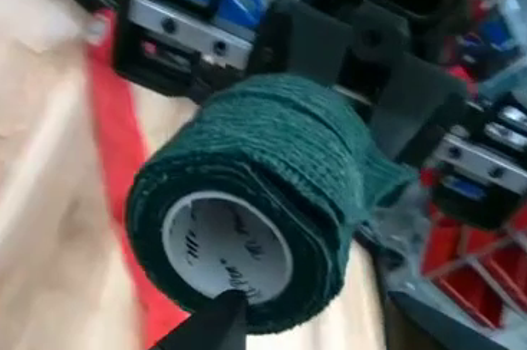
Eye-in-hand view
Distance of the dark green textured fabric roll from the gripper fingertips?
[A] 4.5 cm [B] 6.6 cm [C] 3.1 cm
[C]
